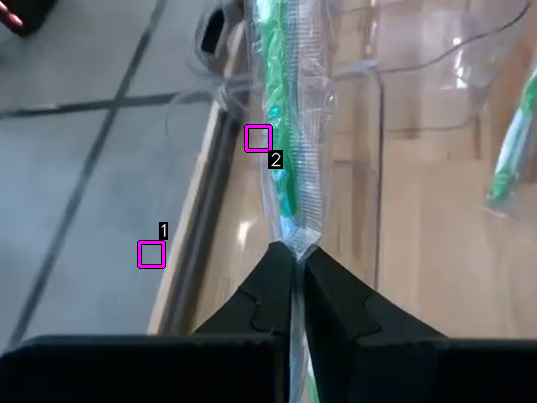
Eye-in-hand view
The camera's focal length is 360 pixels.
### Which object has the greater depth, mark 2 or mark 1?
mark 1

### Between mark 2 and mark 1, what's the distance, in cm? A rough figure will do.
133

